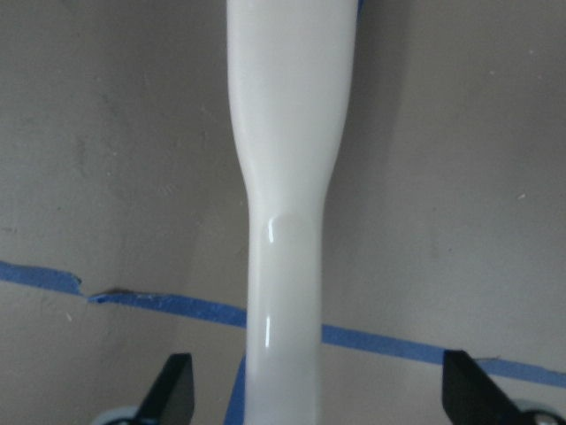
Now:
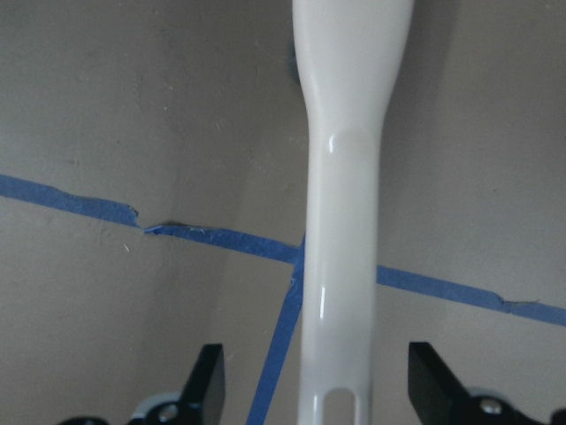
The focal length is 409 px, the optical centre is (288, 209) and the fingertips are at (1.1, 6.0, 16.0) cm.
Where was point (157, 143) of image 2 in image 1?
[101, 209]
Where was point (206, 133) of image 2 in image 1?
[152, 198]
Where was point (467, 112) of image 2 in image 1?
[418, 173]
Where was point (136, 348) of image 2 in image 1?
[81, 420]
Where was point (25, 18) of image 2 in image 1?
out of view
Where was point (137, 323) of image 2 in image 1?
[82, 395]
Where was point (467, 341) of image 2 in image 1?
[430, 399]
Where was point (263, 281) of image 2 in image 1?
[217, 347]
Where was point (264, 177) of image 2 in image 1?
[215, 242]
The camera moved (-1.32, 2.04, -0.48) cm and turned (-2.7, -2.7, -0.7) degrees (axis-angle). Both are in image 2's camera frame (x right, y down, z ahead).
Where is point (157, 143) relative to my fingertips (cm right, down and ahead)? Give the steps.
Same point in image 1: (101, 209)
Lens distortion: small
With the camera's turn undone = (101, 209) rotated by (2.7, 2.7, 0.7) degrees = (124, 188)
Disparity in y = 188 - 143 = 45 px
Pixels from centre = 188 - 209 = -21 px
Depth = (focal length * move down - pixels from centre * move ahead) / disparity = (409 * 2.04 - (-21) * (-0.48)) / 45 = (834.36 - 10.08) / 45 = 824.28 / 45 = 18.3 cm
Right of the camera = (x - centre x) * depth / focal length = (157 - 288) * 18.3 / 409 = -5.9 cm
Down from the camera = (y - centre y) * depth / focal length = (143 - 209) * 18.3 / 409 = -3.0 cm
From the fingertips = (right, down, depth) - fingertips = (-5.9, -3.0, 18.3) - (1.1, 6.0, 16.0) = (-7.0, -9.0, 2.3) cm
Between the fingers? no
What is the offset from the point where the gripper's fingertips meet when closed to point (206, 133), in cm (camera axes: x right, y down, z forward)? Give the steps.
Same point in image 1: (152, 198)
Lens distortion: small
With the camera's turn undone = (152, 198) rotated by (2.7, 2.7, 0.7) degrees = (173, 177)
Disparity in y = 177 - 133 = 44 px
Pixels from centre = 177 - 209 = -32 px
Depth = (focal length * move down - pixels from centre * move ahead) / disparity = (409 * 2.04 - (-32) * (-0.48)) / 44 = (834.36 - 15.36) / 44 = 819 / 44 = 18.6 cm
Right of the camera = (x - centre x) * depth / focal length = (206 - 288) * 18.6 / 409 = -3.7 cm
Down from the camera = (y - centre y) * depth / focal length = (133 - 209) * 18.6 / 409 = -3.5 cm
From the fingertips = (right, down, depth) - fingertips = (-3.7, -3.5, 18.6) - (1.1, 6.0, 16.0) = (-4.8, -9.5, 2.6) cm
Between the fingers? no
